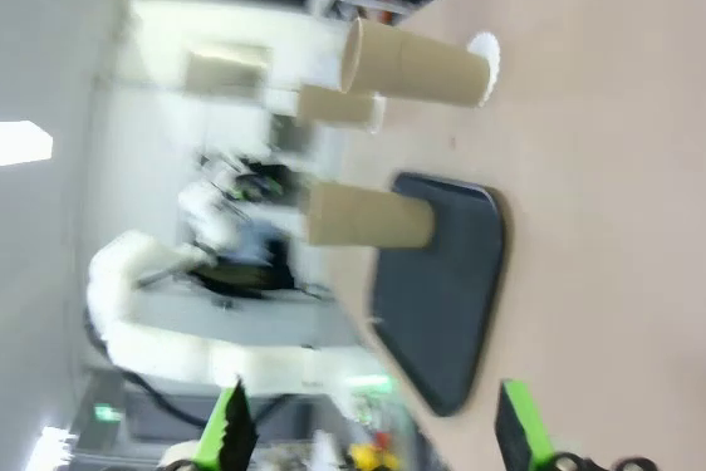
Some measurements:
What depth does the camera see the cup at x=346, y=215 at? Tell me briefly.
Its depth is about 21.1 inches.
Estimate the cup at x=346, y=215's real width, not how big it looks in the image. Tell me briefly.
Somewhere near 2.7 inches.
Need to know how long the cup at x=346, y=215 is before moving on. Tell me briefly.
It measures roughly 6.6 inches.
